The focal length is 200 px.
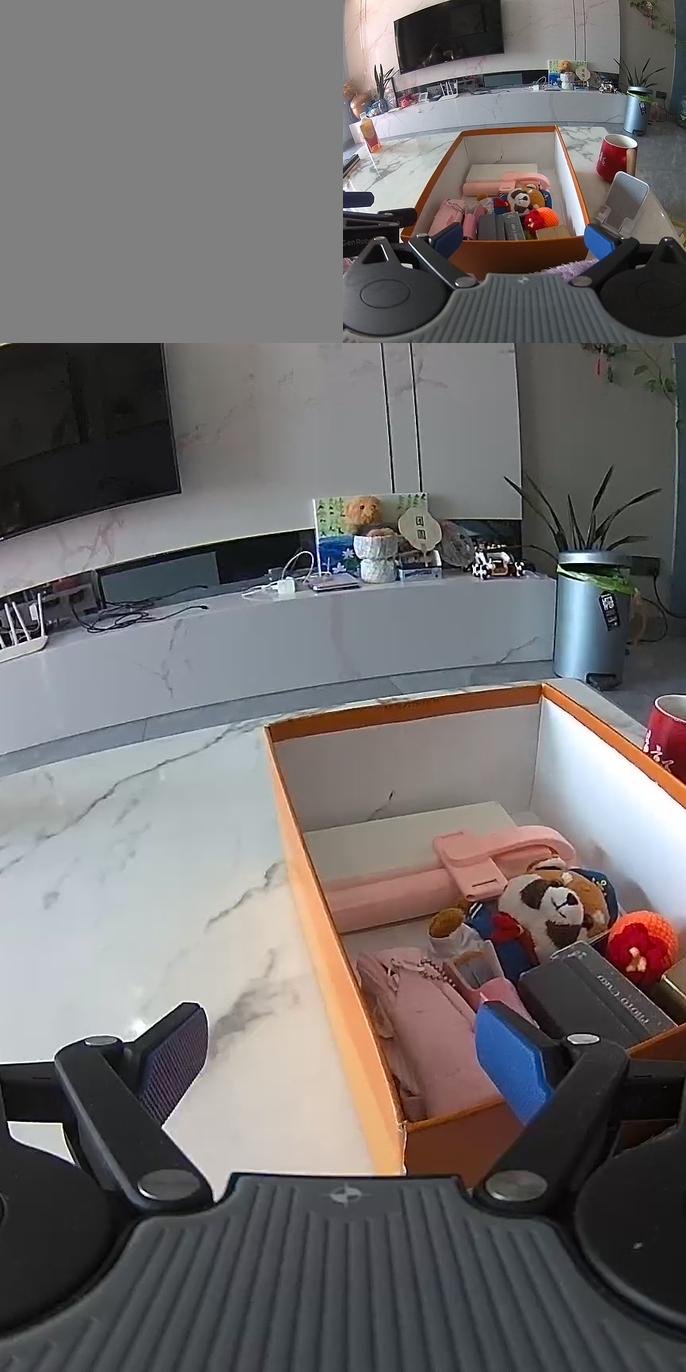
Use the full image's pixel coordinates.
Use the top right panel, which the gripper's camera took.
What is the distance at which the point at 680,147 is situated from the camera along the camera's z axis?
132.6 cm

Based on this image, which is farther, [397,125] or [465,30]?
[397,125]

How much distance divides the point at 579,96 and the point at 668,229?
1.636 metres

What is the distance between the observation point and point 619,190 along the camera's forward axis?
0.946 ft

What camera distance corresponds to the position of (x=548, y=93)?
168.8cm

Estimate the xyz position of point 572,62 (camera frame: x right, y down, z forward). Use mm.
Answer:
(549, -1078, 1677)

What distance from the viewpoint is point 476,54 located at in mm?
1659

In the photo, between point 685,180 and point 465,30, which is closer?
point 685,180

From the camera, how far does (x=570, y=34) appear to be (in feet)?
5.010

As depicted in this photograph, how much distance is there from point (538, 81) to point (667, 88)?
5.089ft

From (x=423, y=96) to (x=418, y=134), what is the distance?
444 mm

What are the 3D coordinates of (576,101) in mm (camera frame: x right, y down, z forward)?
(568, -659, 1703)

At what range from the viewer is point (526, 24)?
151.4cm

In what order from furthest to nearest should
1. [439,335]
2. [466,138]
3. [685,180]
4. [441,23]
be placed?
1. [441,23]
2. [685,180]
3. [466,138]
4. [439,335]

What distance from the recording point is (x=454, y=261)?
0.663 feet

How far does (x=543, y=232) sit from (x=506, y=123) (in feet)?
5.638

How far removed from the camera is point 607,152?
1.263 ft

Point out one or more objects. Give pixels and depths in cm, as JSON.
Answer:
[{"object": "big television", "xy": [450, 39], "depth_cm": 156.7}, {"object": "long low cabinet", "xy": [501, 106], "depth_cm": 179.3}, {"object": "teddy bear", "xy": [565, 66], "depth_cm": 165.9}]
